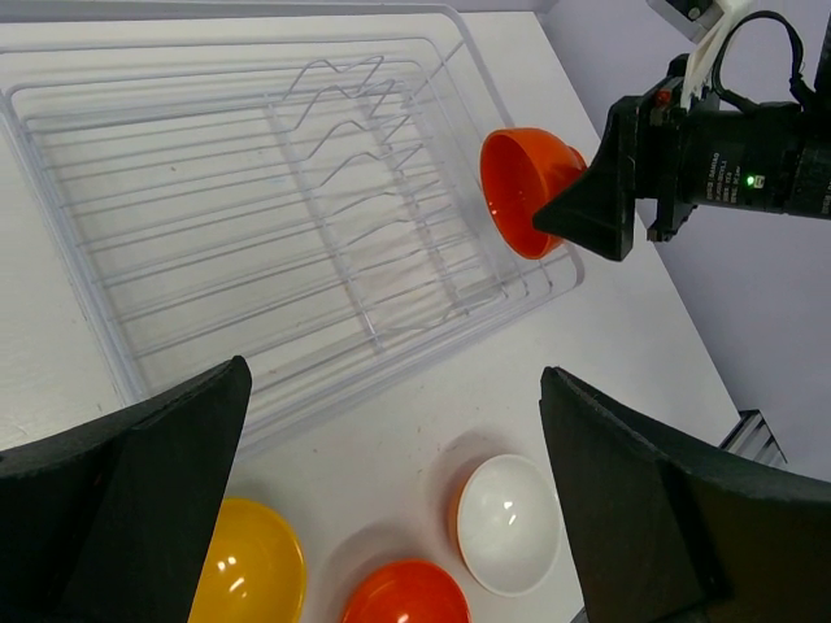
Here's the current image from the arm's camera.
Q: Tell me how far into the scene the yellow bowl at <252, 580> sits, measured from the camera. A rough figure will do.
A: around 35 centimeters
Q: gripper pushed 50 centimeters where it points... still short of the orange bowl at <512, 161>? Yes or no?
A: no
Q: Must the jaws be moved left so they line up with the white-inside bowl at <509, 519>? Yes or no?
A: no
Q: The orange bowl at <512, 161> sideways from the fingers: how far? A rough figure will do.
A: right: 8 centimeters
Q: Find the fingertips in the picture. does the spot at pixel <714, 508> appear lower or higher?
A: lower
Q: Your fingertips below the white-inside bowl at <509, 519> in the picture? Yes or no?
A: no
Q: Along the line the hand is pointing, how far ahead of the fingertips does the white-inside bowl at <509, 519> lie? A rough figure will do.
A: around 8 centimeters
